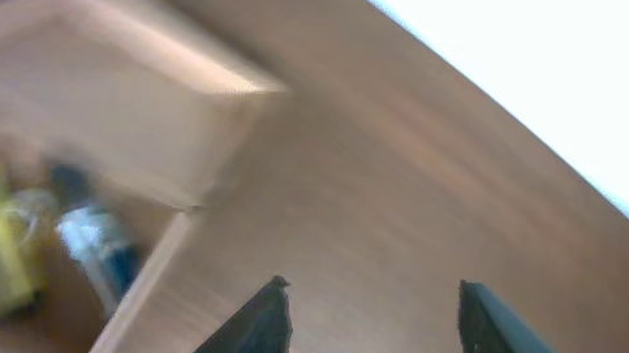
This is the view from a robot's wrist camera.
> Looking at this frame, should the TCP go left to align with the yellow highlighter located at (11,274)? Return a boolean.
true
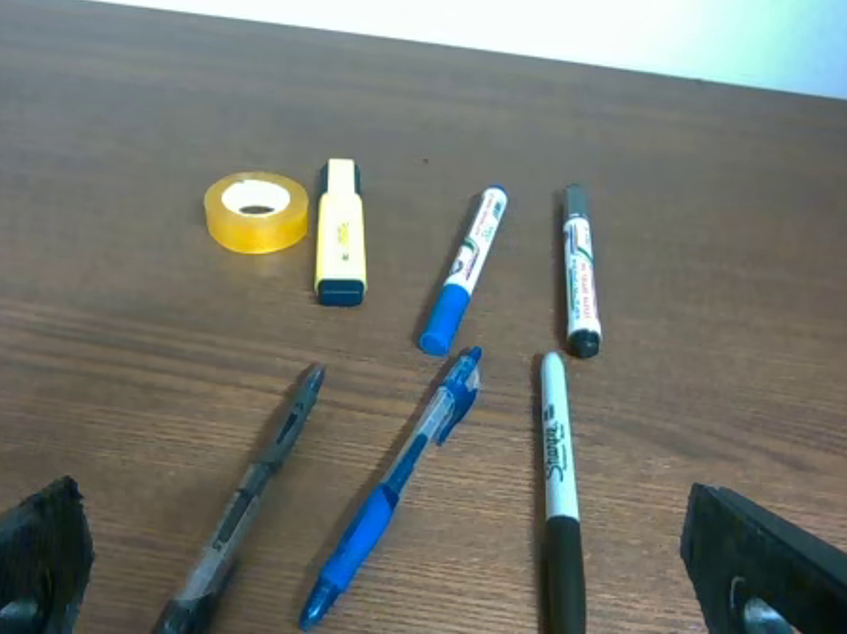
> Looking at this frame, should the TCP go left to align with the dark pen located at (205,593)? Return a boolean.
true
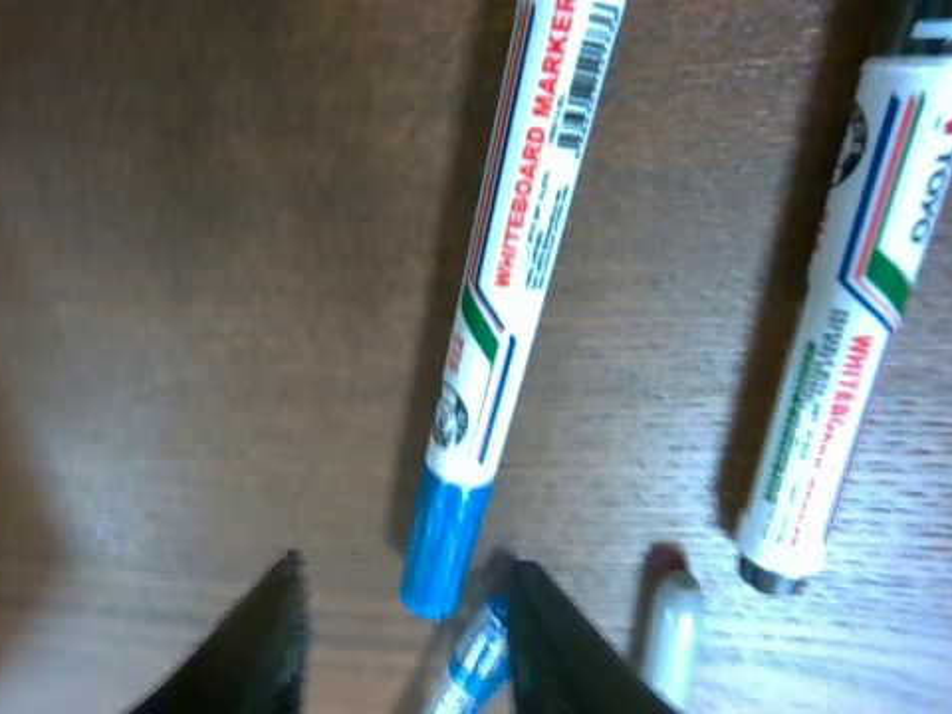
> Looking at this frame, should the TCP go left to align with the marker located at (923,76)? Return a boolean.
false
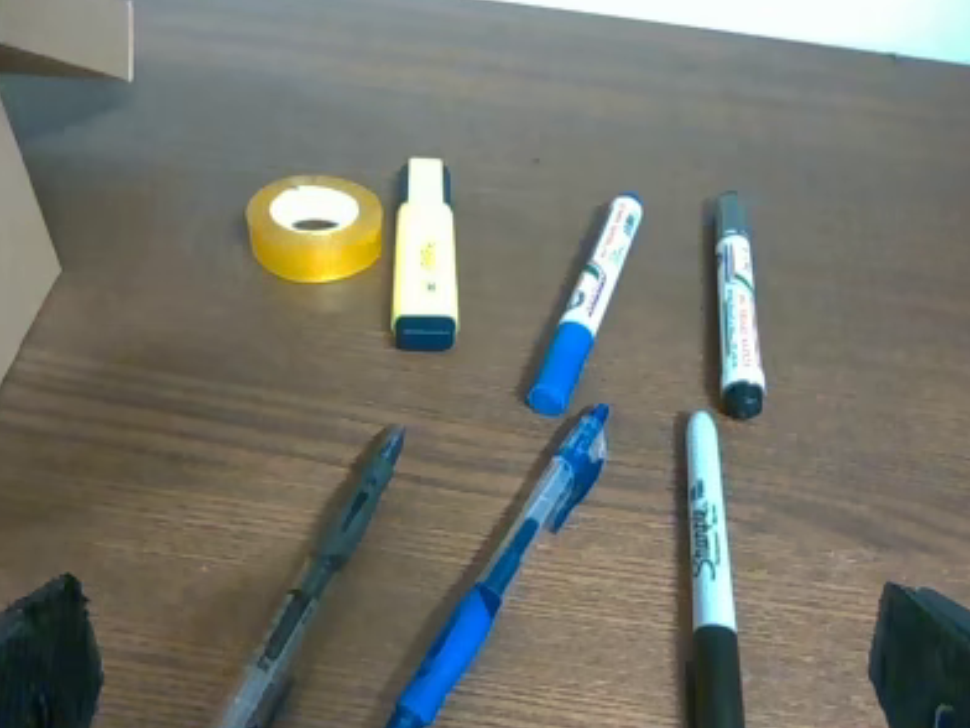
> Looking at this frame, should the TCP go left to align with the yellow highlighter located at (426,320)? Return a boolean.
true
